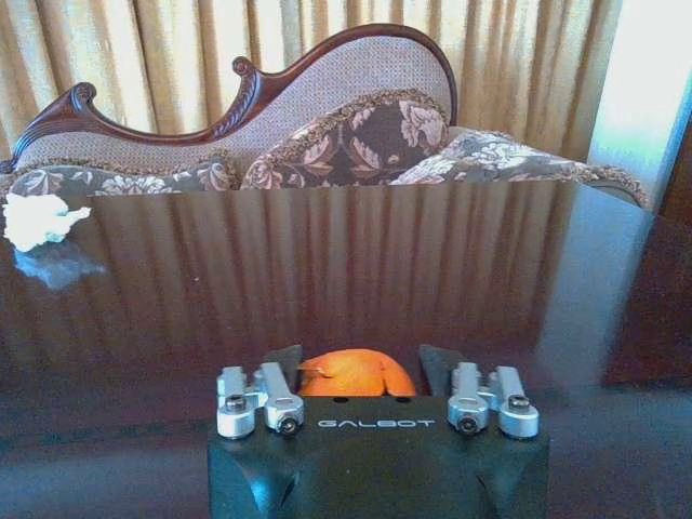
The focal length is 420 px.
Q: Find the depth of pixel 279,97. Round it.
A: around 157 cm
Q: quick check: the scrap at 37,221 or pixel 31,18 closer to cam?
A: the scrap at 37,221
Q: i need the depth for pixel 47,367
Round it.
A: around 22 cm
Q: Which is the more faraway one, pixel 439,87 or pixel 543,37?
A: pixel 543,37
Q: What's the depth of pixel 603,71 in this frame? Round it.
A: around 222 cm
Q: Less than 81 cm from the camera: is that where pixel 265,45 is? Write 1 for yes and 0 for no.
A: 0
Q: Based on this photo, what's the distance between pixel 47,367 and the scrap at 37,221? Round it.
A: around 19 cm
